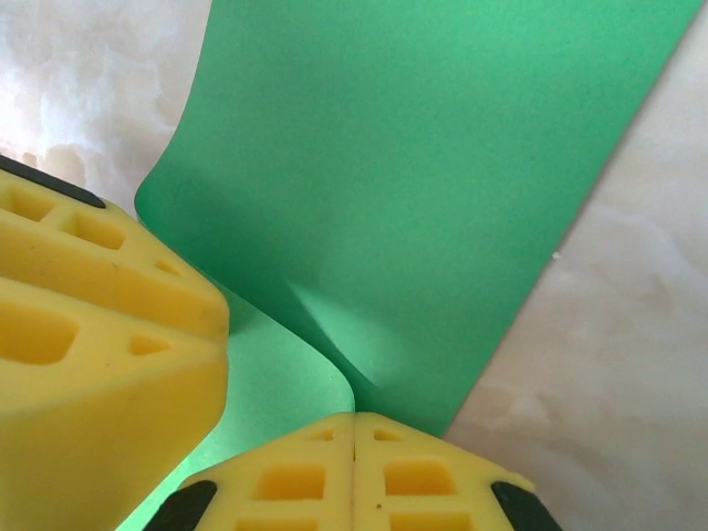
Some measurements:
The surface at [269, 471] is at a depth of 6.9 cm.
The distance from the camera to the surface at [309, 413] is 9.9 cm.
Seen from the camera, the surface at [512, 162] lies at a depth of 7.5 cm.
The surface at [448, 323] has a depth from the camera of 8.3 cm.
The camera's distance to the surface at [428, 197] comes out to 8.3 cm.
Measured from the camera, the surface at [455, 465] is 6.8 cm away.
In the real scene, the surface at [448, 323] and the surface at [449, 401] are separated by 1.5 cm, point to point.
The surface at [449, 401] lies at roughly 8.5 cm from the camera.
